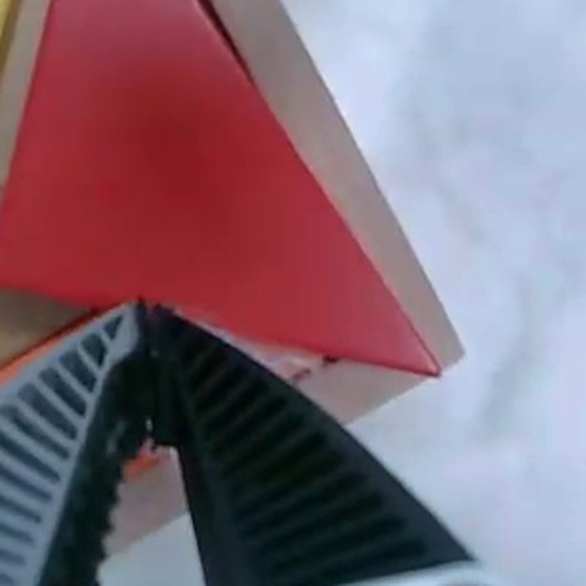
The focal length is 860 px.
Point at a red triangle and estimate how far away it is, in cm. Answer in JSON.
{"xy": [159, 188], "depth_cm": 13.4}
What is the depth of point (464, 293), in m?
0.146
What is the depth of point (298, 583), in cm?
8.1
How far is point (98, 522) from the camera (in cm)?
9.8
